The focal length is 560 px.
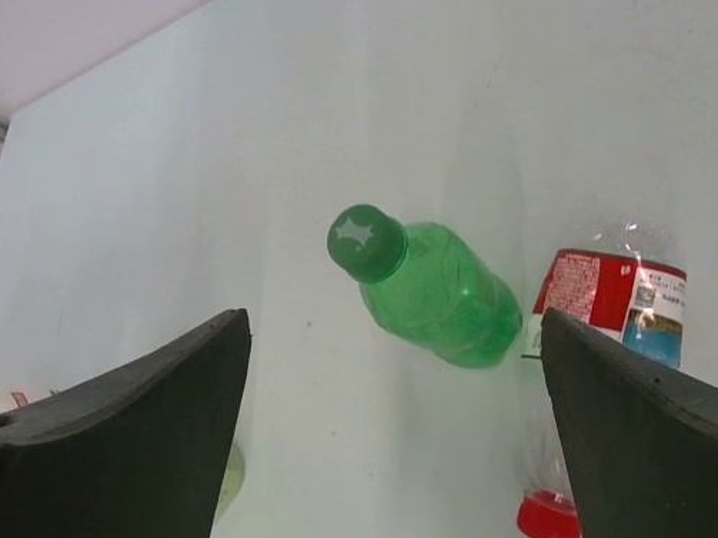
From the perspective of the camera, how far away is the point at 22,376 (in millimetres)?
632

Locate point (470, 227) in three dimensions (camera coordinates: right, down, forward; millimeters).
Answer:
(79, -29, 392)

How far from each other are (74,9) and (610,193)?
708mm

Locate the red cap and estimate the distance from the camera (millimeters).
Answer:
(548, 520), 273 millimeters

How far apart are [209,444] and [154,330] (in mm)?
445

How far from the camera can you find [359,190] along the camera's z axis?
1.510ft

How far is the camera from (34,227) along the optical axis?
2.421 feet

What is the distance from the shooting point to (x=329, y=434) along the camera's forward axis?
15.68 inches

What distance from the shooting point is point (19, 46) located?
0.785m

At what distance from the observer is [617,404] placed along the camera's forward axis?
9.5 cm

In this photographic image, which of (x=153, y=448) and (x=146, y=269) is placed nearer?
(x=153, y=448)

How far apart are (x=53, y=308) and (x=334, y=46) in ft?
1.392

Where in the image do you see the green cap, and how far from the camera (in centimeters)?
[366, 239], 23.2 centimeters

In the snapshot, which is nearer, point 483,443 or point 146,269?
point 483,443

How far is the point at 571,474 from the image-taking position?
0.403 ft

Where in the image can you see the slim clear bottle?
(605,293)

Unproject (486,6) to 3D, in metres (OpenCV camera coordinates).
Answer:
(0.106, -0.220, 0.455)

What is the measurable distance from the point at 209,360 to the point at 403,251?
13.2cm

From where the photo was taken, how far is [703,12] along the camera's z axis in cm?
35.1

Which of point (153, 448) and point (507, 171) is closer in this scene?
point (153, 448)
